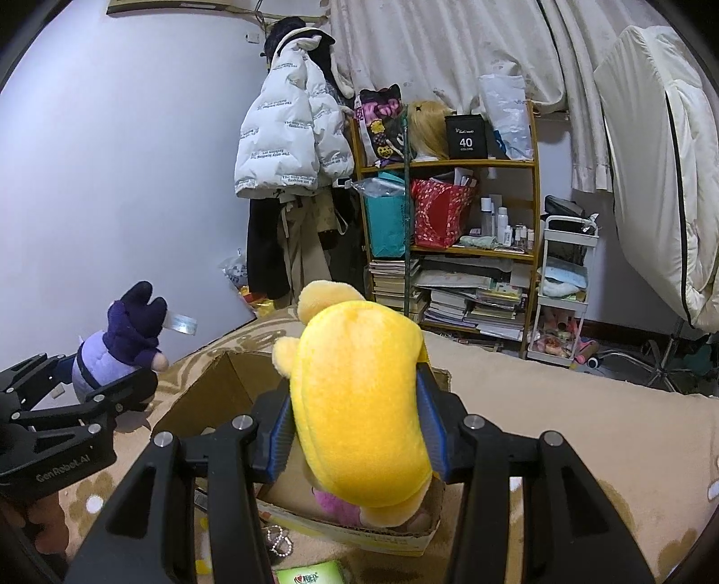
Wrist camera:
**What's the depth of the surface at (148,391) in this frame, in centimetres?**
12.9

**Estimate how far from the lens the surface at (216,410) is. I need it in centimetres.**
26.8

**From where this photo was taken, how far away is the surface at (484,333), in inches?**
39.4

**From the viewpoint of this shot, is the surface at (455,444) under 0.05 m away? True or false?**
False

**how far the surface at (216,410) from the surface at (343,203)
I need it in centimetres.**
112.2

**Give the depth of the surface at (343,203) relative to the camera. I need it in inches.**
48.5

